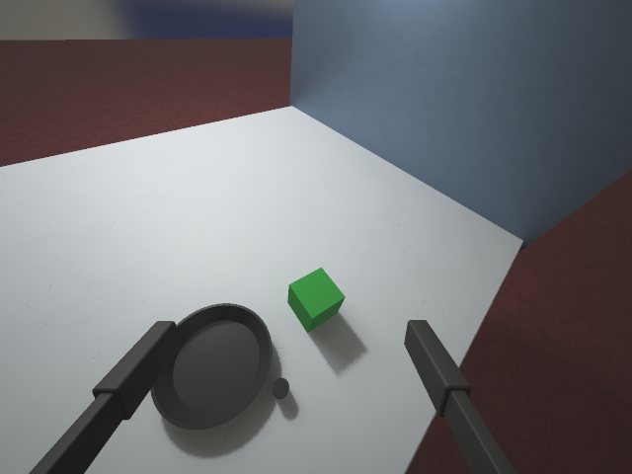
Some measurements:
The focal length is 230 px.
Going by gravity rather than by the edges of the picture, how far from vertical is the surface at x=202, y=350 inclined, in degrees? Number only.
90
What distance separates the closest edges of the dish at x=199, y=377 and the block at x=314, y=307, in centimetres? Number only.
4.0
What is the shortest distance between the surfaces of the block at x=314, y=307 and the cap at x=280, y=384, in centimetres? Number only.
5.6
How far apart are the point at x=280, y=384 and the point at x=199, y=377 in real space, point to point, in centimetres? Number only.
8.4
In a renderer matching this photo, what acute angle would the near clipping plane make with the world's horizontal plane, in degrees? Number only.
41
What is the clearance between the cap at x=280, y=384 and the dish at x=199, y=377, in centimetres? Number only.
0.8
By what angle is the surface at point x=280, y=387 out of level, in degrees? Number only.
0
